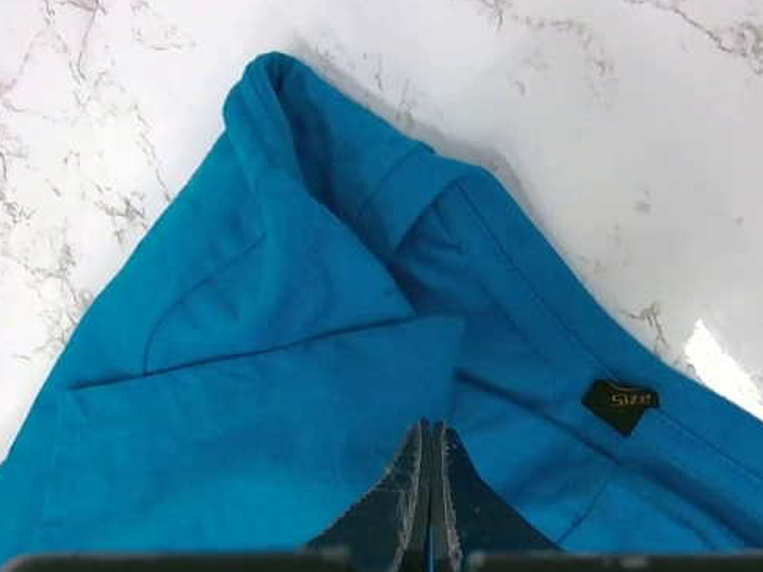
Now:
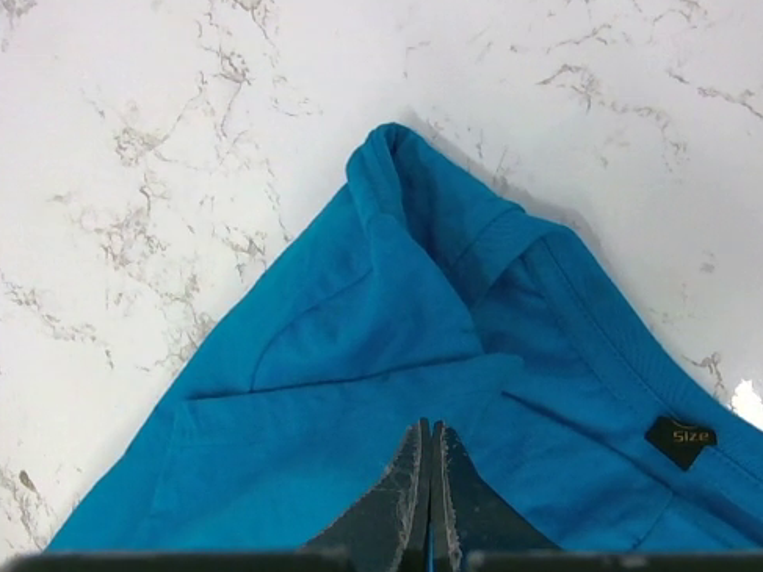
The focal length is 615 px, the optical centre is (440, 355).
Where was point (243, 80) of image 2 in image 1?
[97, 8]
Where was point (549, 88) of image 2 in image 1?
[453, 2]
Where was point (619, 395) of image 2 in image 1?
[551, 357]
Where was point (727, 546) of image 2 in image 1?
[674, 517]
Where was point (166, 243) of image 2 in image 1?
[30, 210]
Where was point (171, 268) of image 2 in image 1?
[40, 240]
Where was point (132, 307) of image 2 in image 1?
[0, 287]
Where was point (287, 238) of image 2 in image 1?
[168, 198]
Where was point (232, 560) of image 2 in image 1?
on the gripper
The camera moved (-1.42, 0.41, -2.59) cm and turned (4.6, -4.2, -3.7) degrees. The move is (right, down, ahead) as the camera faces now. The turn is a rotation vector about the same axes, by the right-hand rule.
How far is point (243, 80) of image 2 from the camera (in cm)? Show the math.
Match in image 1: (97, 8)
Lens distortion: small
Corrected for the turn = (97, 8) rotated by (-4.6, 4.2, 3.7) degrees = (186, 63)
Disparity in x = 186 - 243 = -57 px
Pixels from centre = 186 - 440 = -254 px
Depth = (focal length * move right - pixels from centre * move ahead) / disparity = (615 * (-1.42) - (-254) * (-2.59)) / (-57) = (-873.3 - 657.86) / (-57) = -1531.16 / (-57) = 26.9 cm
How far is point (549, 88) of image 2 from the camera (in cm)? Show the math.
Match in image 1: (453, 2)
Lens distortion: small
Corrected for the turn = (453, 2) rotated by (-4.6, 4.2, 3.7) degrees = (517, 66)
Disparity in x = 517 - 549 = -32 px
Pixels from centre = 517 - 440 = 77 px
Depth = (focal length * move right - pixels from centre * move ahead) / disparity = (615 * (-1.42) - 77 * (-2.59)) / (-32) = (-873.3 - (-199.43)) / (-32) = -673.87 / (-32) = 21.1 cm
